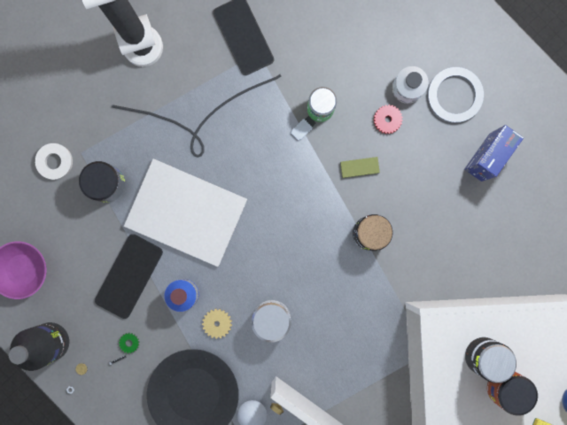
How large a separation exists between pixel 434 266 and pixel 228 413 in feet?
1.613

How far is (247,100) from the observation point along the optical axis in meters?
2.466

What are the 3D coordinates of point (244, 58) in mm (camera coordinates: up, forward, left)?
(300, 2460, 77)

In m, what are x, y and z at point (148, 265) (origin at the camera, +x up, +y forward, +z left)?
(-0.102, 2.449, 0.262)

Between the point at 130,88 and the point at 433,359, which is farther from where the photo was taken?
the point at 130,88

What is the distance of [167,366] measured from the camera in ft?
7.993

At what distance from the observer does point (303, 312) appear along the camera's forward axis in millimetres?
2455

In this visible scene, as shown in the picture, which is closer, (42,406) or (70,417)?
(70,417)

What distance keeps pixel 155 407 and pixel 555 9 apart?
1581mm

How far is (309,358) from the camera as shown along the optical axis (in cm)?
245.3

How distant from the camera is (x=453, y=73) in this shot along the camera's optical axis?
8.020 ft

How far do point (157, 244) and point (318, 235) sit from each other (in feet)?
1.033

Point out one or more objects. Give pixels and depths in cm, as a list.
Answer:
- gear (134, 343): 244.7 cm

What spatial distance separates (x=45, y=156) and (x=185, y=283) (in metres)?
0.377

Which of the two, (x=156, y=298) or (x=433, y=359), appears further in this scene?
(x=156, y=298)

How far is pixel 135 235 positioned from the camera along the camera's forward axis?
2.452 metres

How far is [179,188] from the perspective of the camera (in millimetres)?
2440

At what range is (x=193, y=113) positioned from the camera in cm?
246.5
